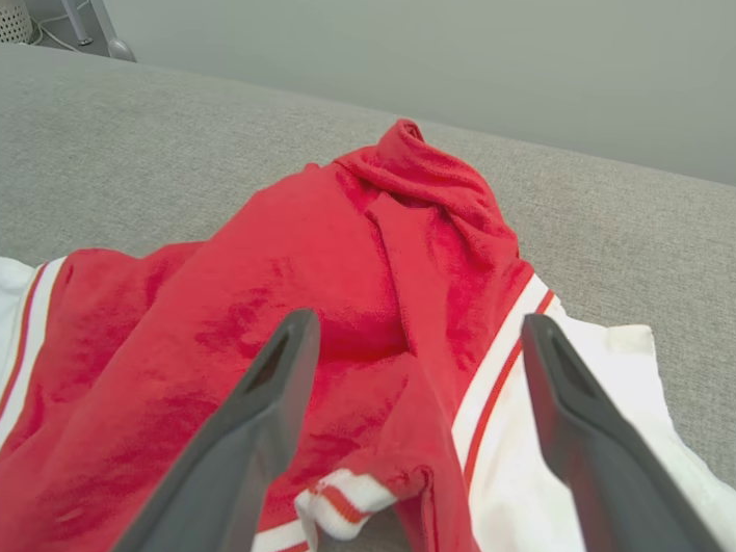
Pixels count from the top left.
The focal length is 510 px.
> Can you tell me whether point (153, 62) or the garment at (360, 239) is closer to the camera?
Should be the garment at (360, 239).
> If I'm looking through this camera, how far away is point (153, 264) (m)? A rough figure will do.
Looks like 0.23 m.
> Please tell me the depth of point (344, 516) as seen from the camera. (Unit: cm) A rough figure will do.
Roughly 12 cm from the viewpoint.
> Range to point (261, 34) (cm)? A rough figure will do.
Estimated at 65 cm.
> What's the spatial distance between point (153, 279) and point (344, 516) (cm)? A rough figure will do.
Close to 15 cm.
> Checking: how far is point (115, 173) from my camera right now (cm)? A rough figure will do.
About 33 cm from the camera.
